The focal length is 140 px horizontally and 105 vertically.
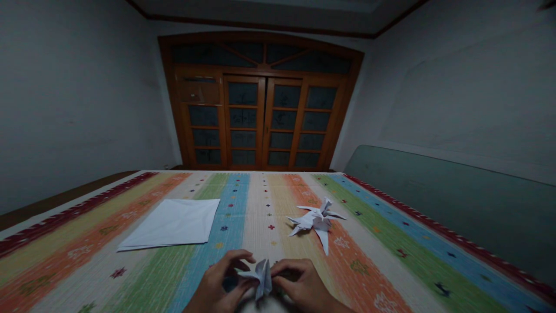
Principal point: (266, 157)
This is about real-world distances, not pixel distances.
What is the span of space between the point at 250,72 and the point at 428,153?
7.237 feet

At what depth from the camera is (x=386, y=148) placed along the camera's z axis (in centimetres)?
154.8

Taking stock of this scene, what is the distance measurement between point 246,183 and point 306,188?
0.321 metres

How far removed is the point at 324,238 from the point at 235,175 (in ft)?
1.953

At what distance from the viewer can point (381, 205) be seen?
23.54 inches

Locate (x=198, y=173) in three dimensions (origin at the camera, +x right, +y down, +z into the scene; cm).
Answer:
(-41.6, 13.2, 83.3)

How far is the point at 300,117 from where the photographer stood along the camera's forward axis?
208.4 cm

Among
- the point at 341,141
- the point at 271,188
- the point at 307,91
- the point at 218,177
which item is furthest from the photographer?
the point at 341,141

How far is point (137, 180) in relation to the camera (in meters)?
0.730

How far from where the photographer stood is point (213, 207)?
0.521 m

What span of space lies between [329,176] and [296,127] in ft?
5.061

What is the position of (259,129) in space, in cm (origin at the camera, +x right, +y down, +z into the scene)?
(-9.8, -58.5, 212.9)

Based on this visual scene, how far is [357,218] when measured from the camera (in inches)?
19.84

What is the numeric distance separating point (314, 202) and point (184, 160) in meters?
2.466

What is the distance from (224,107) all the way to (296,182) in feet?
6.076

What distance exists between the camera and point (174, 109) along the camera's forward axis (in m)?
1.981

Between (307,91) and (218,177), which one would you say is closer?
(218,177)

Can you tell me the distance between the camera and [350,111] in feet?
6.692

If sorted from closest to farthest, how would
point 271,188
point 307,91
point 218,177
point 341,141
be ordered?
point 271,188
point 218,177
point 307,91
point 341,141

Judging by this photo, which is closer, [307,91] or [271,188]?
[271,188]

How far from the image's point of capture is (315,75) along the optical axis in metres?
1.877

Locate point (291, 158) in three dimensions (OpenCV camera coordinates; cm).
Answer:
(46.8, 3.2, 250.4)
